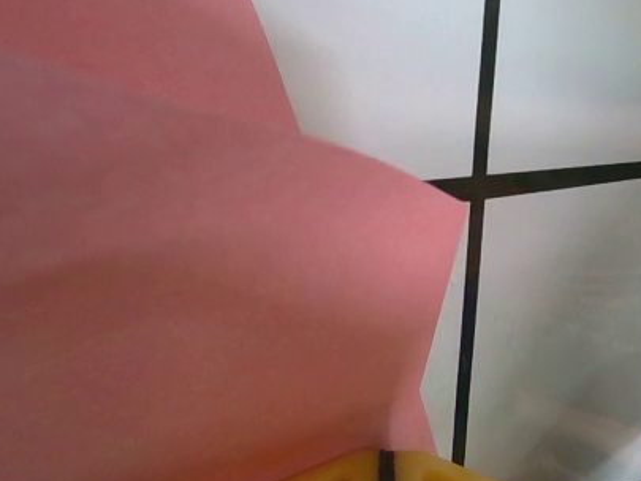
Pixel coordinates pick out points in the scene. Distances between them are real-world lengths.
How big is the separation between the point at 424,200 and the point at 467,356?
3.2 cm

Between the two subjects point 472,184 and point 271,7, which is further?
point 472,184

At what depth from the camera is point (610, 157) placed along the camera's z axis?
12.8 cm

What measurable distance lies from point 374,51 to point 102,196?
0.126 ft

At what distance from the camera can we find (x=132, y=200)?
6.5 cm

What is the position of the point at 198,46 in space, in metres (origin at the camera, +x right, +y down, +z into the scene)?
(-0.012, -0.020, 0.066)

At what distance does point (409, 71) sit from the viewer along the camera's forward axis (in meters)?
0.085

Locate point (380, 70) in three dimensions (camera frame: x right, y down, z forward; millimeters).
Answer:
(8, -22, 81)

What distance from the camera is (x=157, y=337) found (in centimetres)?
6.9

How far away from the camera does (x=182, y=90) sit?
6.6 cm

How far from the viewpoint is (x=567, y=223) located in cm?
12.1

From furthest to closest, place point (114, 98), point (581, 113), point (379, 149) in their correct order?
point (581, 113) > point (379, 149) > point (114, 98)

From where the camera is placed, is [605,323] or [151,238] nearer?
[151,238]

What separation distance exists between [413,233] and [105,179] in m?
0.046

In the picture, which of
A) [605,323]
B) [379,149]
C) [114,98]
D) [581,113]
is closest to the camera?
[114,98]

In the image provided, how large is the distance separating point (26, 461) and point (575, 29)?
0.107m

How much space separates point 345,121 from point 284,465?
0.148 feet

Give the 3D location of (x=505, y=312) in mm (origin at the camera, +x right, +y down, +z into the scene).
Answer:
(34, 13, 112)

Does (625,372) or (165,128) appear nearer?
(165,128)

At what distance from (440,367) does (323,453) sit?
26 millimetres

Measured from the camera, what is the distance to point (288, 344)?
80 mm

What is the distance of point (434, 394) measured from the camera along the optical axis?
0.102 m

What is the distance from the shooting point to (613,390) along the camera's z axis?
0.499 ft
